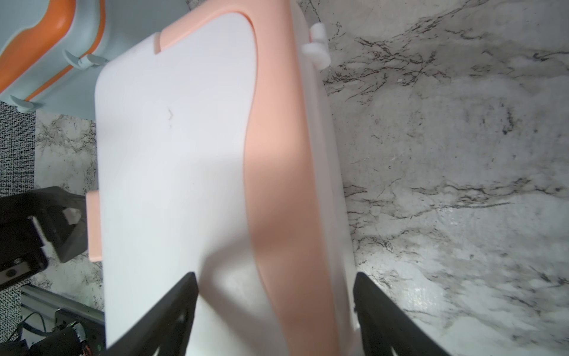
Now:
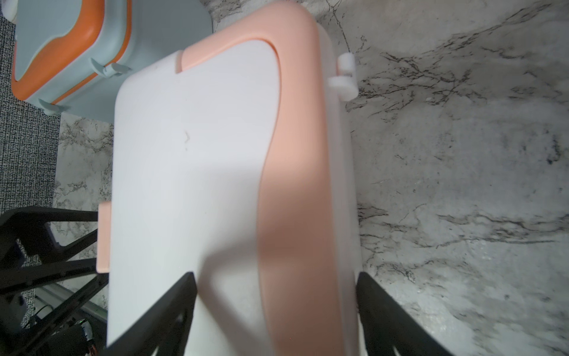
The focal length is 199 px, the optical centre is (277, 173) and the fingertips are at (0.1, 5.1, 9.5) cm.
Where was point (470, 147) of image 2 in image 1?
[437, 123]
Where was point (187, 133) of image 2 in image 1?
[170, 112]
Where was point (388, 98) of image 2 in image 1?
[363, 82]
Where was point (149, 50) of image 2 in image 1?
[125, 39]
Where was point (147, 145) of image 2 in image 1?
[129, 131]
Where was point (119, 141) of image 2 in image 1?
[102, 130]
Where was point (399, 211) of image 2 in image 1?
[377, 187]
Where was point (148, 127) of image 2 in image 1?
[129, 114]
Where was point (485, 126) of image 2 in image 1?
[450, 103]
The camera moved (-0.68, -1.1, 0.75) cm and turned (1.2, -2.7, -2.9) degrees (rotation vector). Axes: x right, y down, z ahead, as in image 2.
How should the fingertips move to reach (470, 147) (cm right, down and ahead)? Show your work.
Match in image 1: (437, 123)
Lens distortion: small, but non-square pixels can throw off triangulation
Estimated depth ~ 17.4 cm
Right of the camera ~ 17.0 cm
Down from the camera ~ -2.1 cm
From the fingertips = (right, down, depth) - fingertips = (17.0, -2.1, 17.4) - (0.1, 5.1, 9.5) = (16.9, -7.2, 7.9) cm
Would closing now pinch that exact spot? no
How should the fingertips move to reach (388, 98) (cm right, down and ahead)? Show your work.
Match in image 1: (363, 82)
Lens distortion: small
With the camera's turn undone = (363, 82) rotated by (-1.2, 2.7, 2.9) degrees = (378, 90)
Shift in x = 378 - 388 = -10 px
Pixels from centre = 378 - 277 = 101 px
Depth = (focal length * move right - pixels from centre * move ahead) / shift = (199 * (-0.68) - 101 * 0.75) / (-10) = (-135.32 - 75.75) / (-10) = -211.07 / (-10) = 21.1 cm
Right of the camera ~ 11.8 cm
Down from the camera ~ -7.3 cm
From the fingertips = (right, down, depth) - fingertips = (11.8, -7.3, 21.1) - (0.1, 5.1, 9.5) = (11.7, -12.4, 11.6) cm
Would closing now pinch that exact spot? no
